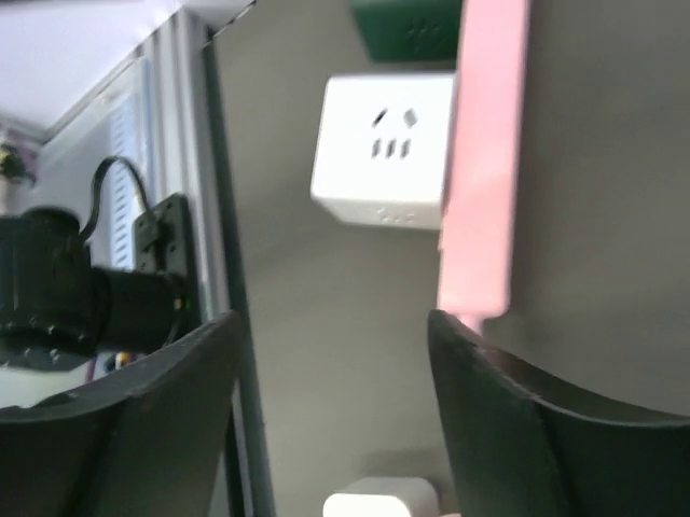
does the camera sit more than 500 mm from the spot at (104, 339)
No
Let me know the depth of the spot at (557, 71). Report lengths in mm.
209 mm
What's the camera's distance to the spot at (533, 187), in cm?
20.6 cm
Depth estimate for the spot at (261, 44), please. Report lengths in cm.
34.4 cm
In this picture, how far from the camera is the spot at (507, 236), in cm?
16.9 cm
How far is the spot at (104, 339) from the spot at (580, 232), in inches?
11.3 in
